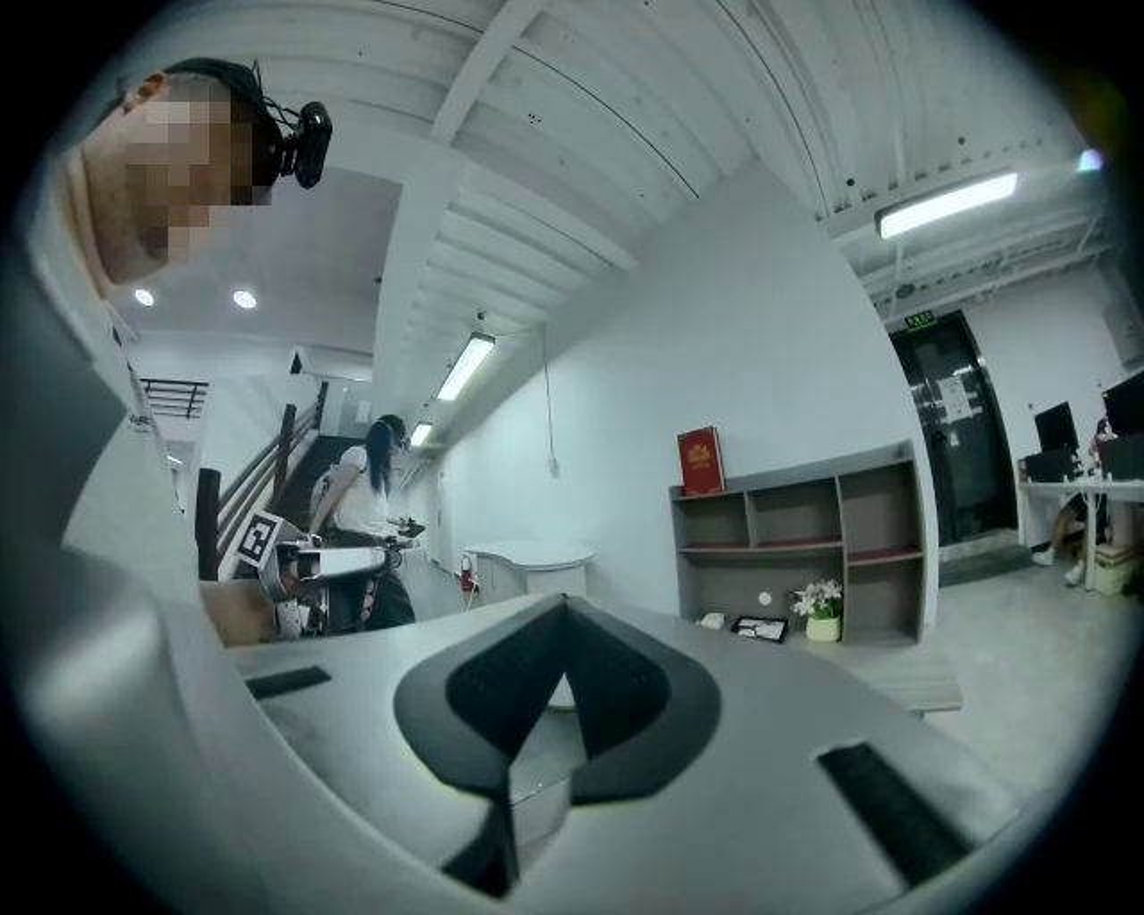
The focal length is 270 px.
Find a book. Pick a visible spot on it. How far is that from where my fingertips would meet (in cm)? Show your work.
Where the fingertips would meet: pixel (556, 581), depth ~ 10.7 cm
Book: pixel (699, 460), depth ~ 104.0 cm
Ahead = object depth - fingertip depth = 104.0 - 10.7 = 93.3 cm
Right of the fingertips ~ 52.3 cm
Down from the fingertips ~ -3.2 cm
Straight-line distance = sqrt(ahead**2 + right**2 + down**2) = sqrt(93.3**2 + 52.3**2 + (-3.2)**2) = 107.0 cm
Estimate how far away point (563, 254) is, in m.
1.52
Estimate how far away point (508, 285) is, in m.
1.71
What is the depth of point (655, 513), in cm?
125.3
